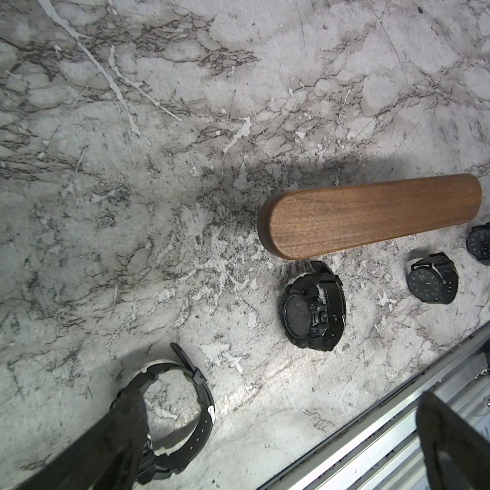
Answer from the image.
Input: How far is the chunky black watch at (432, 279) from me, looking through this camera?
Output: 0.321 m
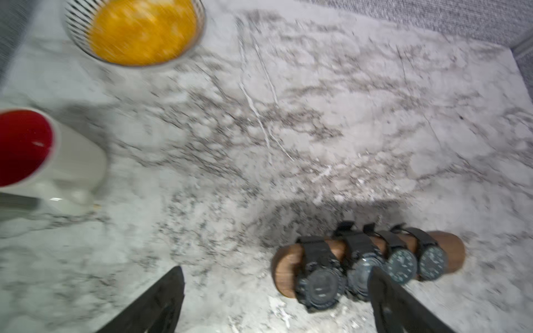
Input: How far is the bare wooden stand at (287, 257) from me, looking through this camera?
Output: 0.193 m
